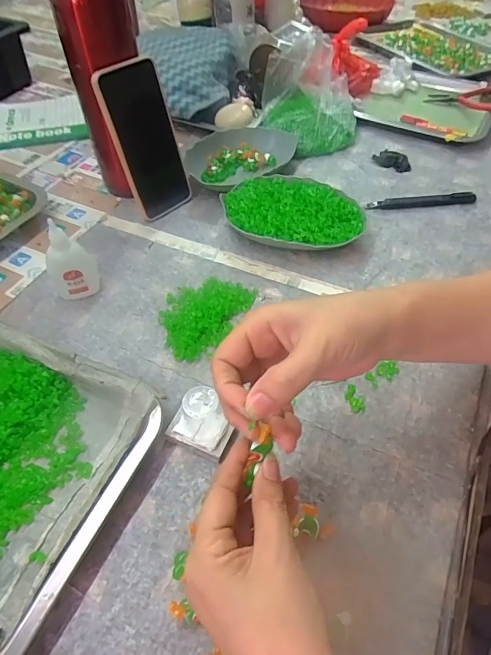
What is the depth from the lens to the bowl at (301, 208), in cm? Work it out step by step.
Edge pixels: (221, 202), (366, 222)
True span parallel to the image plane ≈ 17.5 cm
Span in pixels = √((366 - 221)² + (222 - 202)²) = 146 px
Focal length ≈ 420 px
Depth = focal length × true span / span in pixels = 420 × 17.5 / 146 = 50.3 cm
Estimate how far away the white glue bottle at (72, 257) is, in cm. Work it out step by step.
Edge pixels: (50, 218), (83, 298)
True span parallel to the image plane ≈ 8.7 cm
Span in pixels = √((83 - 50)² + (298 - 218)²) = 87 px
Depth = focal length × true span / span in pixels = 420 × 8.7 / 87 = 42.0 cm
